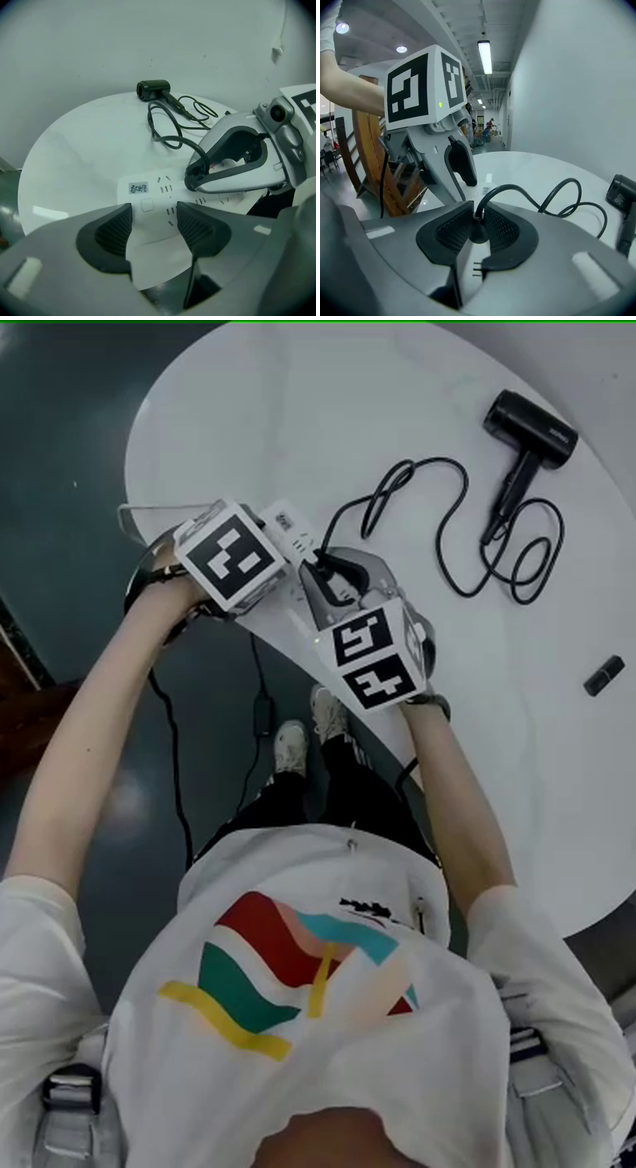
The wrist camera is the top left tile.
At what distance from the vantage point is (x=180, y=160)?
0.187 m

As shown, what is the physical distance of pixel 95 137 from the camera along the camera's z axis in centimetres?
19.5

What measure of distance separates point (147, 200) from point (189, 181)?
0.058 metres

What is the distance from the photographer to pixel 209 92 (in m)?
0.432

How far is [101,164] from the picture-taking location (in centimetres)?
16.0

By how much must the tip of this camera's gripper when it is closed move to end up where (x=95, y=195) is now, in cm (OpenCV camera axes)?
(-10.4, 1.0, 1.7)

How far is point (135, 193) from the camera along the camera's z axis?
10.9 centimetres

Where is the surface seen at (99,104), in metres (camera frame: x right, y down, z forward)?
(-0.215, -0.200, 0.281)

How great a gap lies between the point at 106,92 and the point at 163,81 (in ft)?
0.900

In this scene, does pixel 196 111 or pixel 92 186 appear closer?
pixel 92 186

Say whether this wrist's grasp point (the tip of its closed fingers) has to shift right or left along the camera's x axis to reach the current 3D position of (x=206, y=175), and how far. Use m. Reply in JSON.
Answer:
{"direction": "right", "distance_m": 0.049}

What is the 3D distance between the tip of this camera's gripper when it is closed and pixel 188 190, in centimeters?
3.8

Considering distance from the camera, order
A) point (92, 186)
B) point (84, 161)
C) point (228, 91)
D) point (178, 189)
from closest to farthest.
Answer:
point (178, 189) < point (92, 186) < point (84, 161) < point (228, 91)

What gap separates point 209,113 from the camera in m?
0.315

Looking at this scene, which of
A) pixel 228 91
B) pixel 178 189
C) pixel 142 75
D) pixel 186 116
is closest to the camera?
pixel 178 189

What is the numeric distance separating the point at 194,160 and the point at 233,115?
0.256ft

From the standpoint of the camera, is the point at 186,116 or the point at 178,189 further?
the point at 186,116

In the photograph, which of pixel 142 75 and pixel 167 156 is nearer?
pixel 167 156

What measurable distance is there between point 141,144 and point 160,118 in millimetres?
115

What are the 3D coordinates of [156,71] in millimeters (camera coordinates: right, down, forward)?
(-3, -388, 325)

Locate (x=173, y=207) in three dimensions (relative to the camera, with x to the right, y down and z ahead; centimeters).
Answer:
(1.9, 6.0, 10.5)

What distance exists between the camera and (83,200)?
0.393ft

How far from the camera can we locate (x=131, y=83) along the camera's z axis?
350 millimetres

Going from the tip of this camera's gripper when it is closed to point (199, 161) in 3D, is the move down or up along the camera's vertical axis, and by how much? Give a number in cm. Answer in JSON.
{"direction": "up", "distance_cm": 4.9}

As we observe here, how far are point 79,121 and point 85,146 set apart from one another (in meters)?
0.124

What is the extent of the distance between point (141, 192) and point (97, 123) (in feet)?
0.779

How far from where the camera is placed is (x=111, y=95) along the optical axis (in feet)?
1.070
